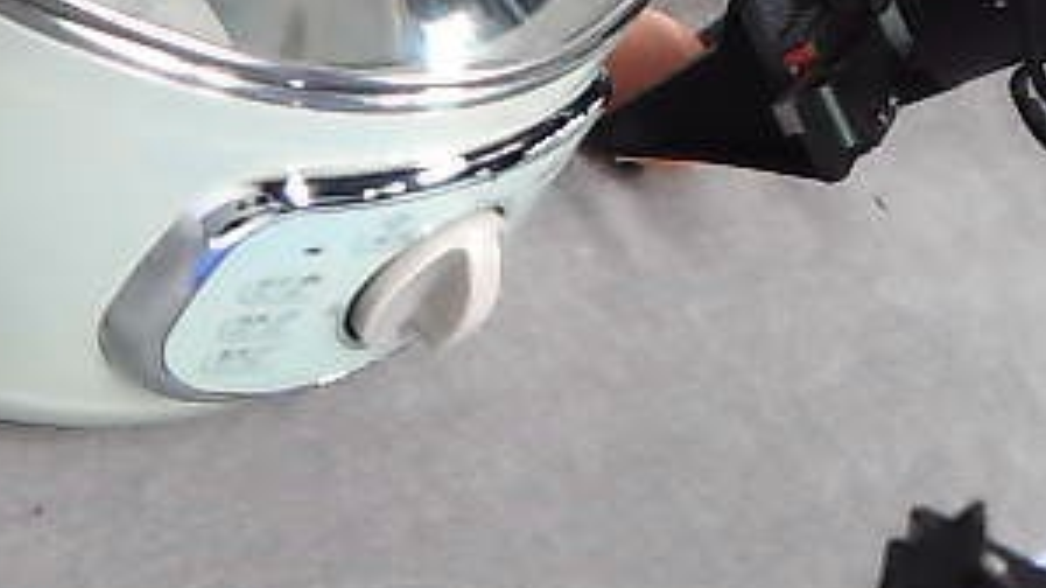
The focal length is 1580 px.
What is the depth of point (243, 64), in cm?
26.3
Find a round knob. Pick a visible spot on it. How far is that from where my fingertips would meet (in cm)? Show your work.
Where the fingertips would meet: at (360, 571), depth ≈ 13.3 cm
Round knob: at (432, 299), depth ≈ 32.5 cm
Forward = object depth − fingertip depth = 32.5 − 13.3 = 19.2 cm
Right of the fingertips ≈ 1.4 cm
Down from the fingertips ≈ -1.7 cm
Distance = √(forward² + right² + down²) = √(19.2² + 1.4² + (-1.7)²) = 19.3 cm
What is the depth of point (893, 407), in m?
0.513
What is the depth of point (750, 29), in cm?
45.8
